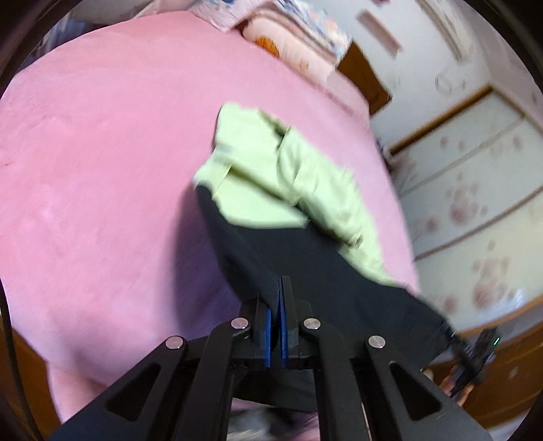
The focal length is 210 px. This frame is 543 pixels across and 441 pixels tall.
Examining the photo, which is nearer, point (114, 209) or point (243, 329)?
point (243, 329)

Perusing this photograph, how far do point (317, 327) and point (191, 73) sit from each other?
0.647 m

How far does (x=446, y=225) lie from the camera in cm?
129.1

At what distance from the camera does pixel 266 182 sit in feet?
1.214

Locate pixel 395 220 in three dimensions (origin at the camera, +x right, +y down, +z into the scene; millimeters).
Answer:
(683, -56, 1005)

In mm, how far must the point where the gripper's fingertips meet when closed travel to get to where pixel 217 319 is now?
163

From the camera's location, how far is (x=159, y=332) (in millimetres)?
198

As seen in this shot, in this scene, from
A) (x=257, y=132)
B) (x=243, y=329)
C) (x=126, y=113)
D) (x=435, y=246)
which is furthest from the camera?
(x=435, y=246)

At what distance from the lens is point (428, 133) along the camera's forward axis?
1.687 m

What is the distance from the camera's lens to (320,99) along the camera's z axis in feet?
3.465

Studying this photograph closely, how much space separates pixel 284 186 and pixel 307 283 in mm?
183

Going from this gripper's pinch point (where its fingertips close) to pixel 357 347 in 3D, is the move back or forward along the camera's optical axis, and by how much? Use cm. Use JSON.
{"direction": "back", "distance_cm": 6.3}

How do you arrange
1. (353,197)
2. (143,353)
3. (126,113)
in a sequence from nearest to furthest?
(143,353) < (126,113) < (353,197)

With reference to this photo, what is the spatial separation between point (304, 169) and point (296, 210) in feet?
0.360

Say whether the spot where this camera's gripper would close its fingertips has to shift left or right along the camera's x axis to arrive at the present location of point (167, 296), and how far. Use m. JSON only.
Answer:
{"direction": "left", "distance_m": 0.127}

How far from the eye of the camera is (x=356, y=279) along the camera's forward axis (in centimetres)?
43.9

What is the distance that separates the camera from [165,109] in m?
0.336

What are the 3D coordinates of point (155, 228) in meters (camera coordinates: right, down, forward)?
(-0.154, -0.002, 0.252)

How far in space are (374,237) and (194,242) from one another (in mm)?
581

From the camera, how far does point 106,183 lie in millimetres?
222

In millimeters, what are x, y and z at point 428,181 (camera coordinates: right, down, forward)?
(1531, -473, 1569)

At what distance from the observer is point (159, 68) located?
0.368 meters

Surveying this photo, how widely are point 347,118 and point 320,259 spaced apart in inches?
50.49

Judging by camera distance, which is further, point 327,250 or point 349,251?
point 349,251

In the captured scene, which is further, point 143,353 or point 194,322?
point 194,322

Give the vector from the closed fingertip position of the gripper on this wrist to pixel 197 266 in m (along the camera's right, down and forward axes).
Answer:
(-0.099, 0.014, 0.138)

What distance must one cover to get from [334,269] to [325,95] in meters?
1.327
